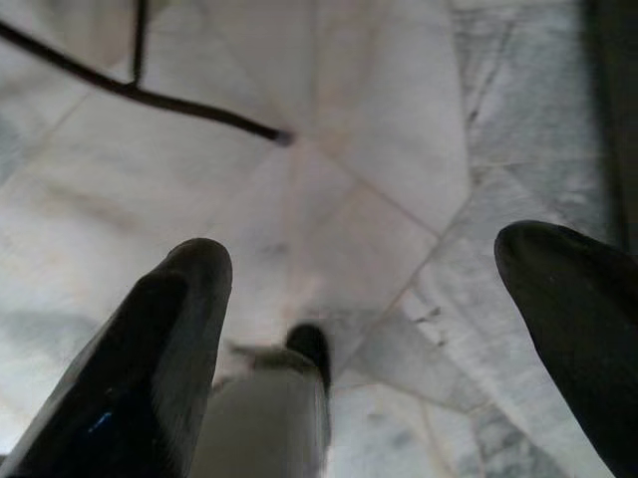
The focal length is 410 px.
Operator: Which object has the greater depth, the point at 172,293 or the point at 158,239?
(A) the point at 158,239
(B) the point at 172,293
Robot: A
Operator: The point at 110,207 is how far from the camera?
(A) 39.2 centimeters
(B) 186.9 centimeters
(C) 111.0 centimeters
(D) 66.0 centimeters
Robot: D
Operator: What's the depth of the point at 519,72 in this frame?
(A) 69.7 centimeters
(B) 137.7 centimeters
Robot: A
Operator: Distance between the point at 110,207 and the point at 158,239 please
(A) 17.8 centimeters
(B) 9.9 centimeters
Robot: B
